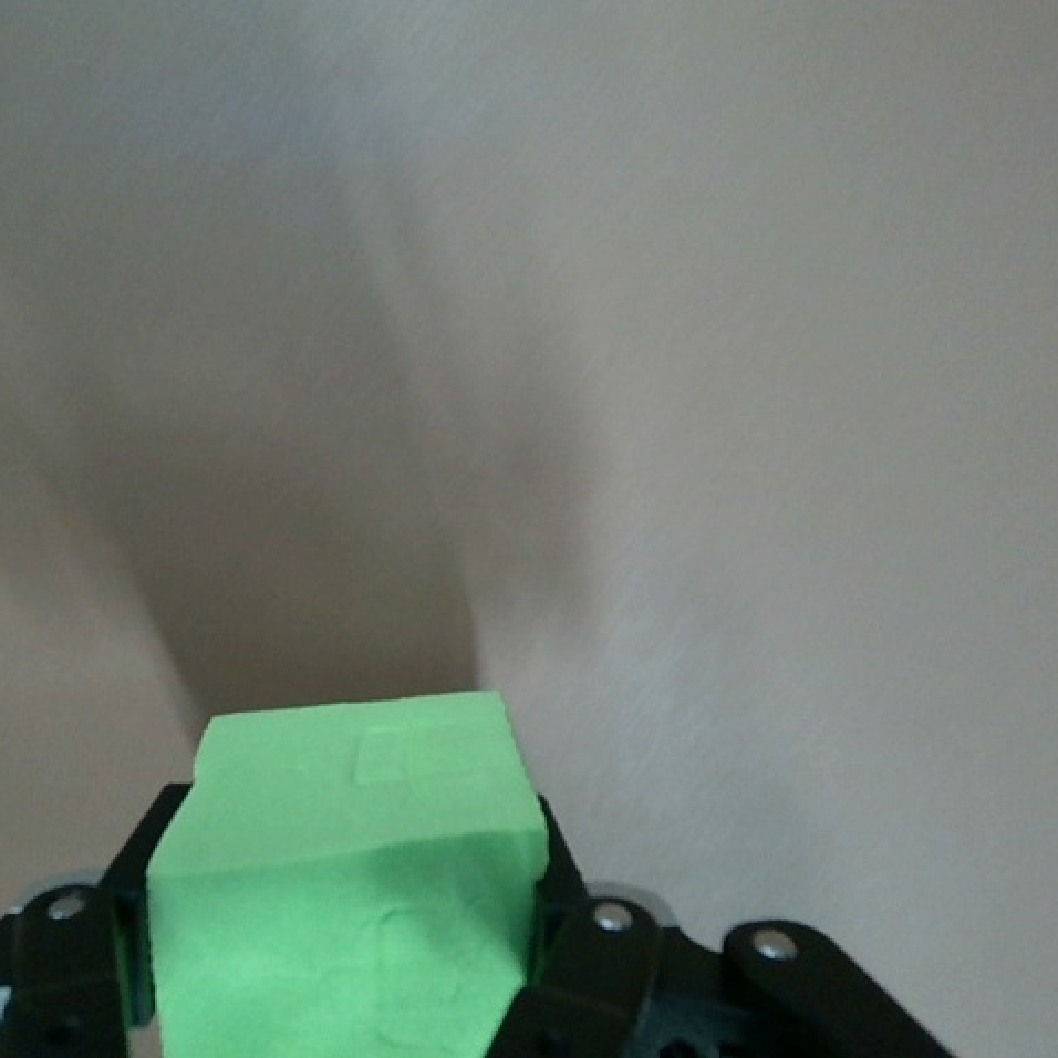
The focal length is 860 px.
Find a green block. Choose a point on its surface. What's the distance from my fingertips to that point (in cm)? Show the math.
Where the fingertips would meet: pixel (355, 860), depth ~ 16.4 cm
Green block: pixel (346, 868), depth ~ 12.1 cm
Ahead = object depth - fingertip depth = 12.1 - 16.4 = -4.3 cm
Right of the fingertips ~ 0.1 cm
Down from the fingertips ~ -1.5 cm
Straight-line distance = sqrt(ahead**2 + right**2 + down**2) = sqrt((-4.3)**2 + 0.1**2 + (-1.5)**2) = 4.6 cm
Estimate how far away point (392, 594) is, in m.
0.19
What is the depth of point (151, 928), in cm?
12.0
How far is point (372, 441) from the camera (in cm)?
18.4
